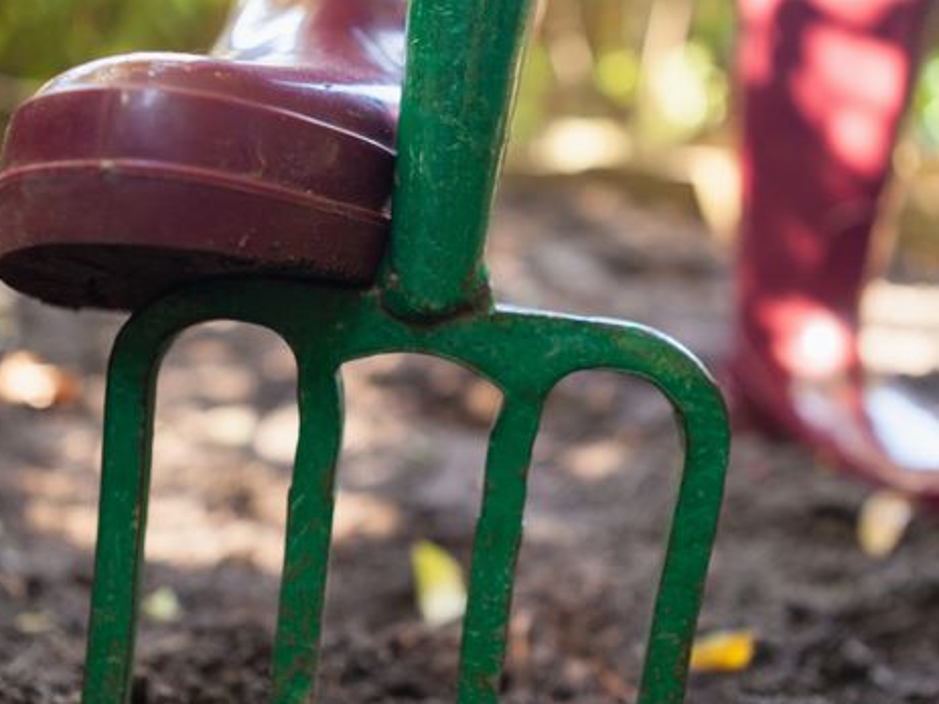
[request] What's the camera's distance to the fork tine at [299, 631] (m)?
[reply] 0.476
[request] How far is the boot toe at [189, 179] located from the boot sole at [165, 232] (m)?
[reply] 0.015
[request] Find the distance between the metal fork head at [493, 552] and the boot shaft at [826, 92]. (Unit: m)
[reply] 0.473
